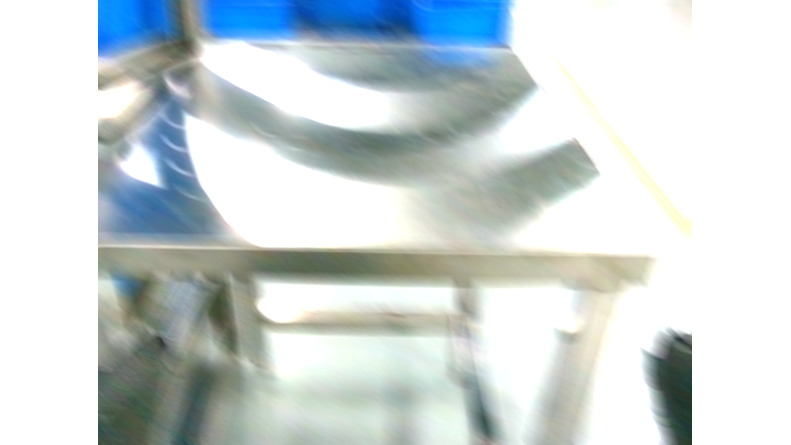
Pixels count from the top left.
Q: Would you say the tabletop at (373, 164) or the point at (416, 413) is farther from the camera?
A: point at (416, 413)
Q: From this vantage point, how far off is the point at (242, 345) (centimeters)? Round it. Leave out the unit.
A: 139
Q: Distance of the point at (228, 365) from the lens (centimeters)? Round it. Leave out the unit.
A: 136
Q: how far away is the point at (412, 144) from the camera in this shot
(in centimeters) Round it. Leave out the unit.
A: 70
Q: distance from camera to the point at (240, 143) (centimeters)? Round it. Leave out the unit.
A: 68
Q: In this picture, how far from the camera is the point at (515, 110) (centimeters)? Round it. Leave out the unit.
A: 80
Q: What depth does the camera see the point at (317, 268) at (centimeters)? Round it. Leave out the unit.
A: 51
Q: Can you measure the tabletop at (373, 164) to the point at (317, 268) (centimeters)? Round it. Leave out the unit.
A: 17
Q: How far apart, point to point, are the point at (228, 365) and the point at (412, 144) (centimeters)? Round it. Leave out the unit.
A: 89
